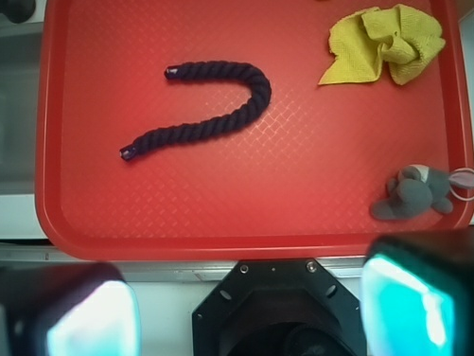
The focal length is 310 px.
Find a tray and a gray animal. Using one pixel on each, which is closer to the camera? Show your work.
Tray: at (249, 195), depth ~ 29.4 cm
Gray animal: at (415, 193), depth ~ 25.0 cm
Compare the depths: 25.0 < 29.4
Closer: gray animal
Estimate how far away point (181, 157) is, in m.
0.294
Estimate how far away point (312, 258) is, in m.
0.274
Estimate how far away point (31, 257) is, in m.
0.286
